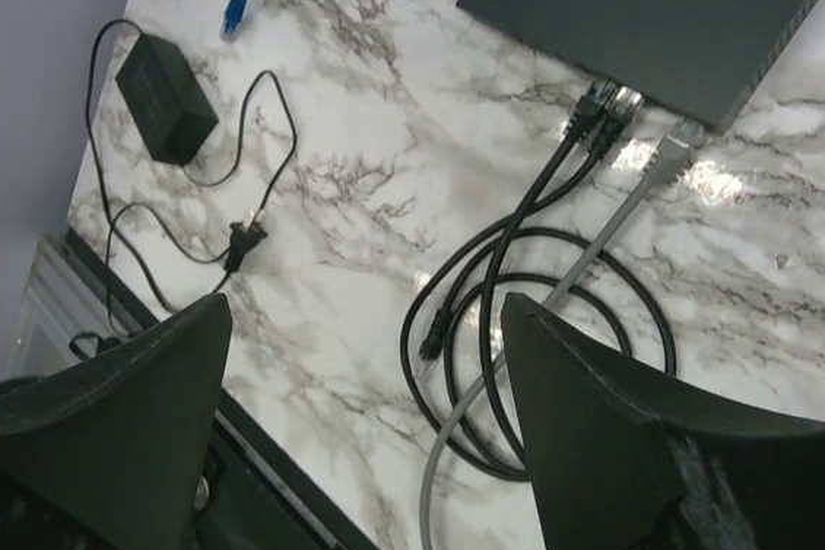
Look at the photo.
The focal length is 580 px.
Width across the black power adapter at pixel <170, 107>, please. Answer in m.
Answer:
Looks like 0.064 meters.
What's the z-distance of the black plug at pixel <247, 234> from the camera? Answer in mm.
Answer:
434 millimeters or so.
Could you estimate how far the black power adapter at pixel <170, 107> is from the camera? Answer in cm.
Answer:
About 46.9 centimeters from the camera.
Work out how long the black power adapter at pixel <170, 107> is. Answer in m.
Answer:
That's around 0.112 meters.
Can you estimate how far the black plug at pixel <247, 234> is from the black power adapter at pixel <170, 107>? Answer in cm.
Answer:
The distance is about 13.2 centimeters.
